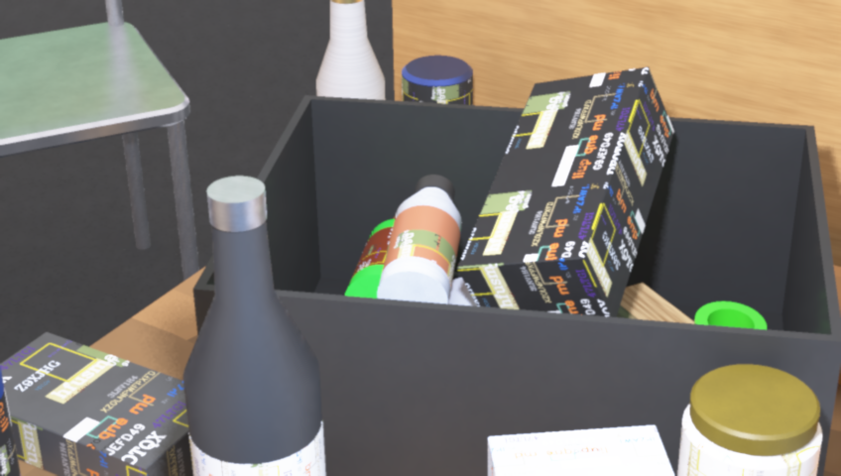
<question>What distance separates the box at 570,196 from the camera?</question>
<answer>981 millimetres</answer>
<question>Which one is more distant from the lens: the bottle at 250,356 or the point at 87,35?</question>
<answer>The point at 87,35</answer>
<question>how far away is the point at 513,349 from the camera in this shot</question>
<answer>914 millimetres</answer>
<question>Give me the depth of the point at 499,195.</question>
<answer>1015 millimetres</answer>
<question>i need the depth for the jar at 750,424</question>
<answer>829 millimetres</answer>
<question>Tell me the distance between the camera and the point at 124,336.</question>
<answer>1194 millimetres</answer>
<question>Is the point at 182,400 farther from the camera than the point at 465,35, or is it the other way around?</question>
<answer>The point at 465,35</answer>
